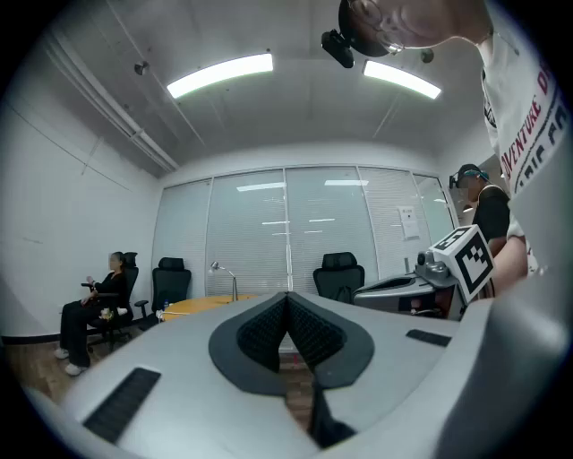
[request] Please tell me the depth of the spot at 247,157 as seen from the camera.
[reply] ~6.4 feet
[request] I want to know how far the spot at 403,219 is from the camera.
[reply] ~5.2 feet
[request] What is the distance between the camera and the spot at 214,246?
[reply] ~5.4 feet
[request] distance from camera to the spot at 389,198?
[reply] ~5.5 feet
